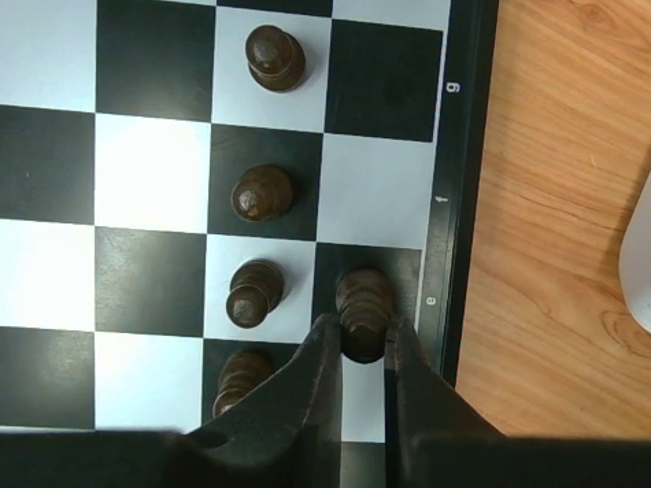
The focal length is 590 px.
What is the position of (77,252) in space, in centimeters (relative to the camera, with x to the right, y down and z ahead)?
(-7.0, 0.3, 17.7)

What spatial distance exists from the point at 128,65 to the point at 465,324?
12.9cm

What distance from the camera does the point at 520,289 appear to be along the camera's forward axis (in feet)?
0.634

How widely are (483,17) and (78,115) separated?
116 millimetres

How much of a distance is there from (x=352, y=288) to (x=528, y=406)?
85 mm

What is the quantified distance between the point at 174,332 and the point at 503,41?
0.441 feet

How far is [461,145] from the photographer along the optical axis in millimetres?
170

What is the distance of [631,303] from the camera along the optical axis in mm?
172

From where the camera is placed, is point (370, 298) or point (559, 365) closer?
point (370, 298)

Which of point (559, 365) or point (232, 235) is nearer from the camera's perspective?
point (232, 235)

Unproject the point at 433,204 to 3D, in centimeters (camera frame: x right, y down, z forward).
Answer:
(3.2, -1.2, 17.3)

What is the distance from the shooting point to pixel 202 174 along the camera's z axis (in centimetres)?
17.3

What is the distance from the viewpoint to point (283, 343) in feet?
0.592

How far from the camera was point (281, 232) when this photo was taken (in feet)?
0.574

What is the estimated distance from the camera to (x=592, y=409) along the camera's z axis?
20.0cm

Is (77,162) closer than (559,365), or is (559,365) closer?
(77,162)

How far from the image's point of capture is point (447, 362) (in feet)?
0.591

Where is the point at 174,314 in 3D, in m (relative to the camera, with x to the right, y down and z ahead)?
(-0.044, 0.021, 0.180)

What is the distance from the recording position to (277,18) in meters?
0.165

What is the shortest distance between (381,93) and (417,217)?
0.037 meters

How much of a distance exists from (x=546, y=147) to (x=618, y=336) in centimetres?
7.2
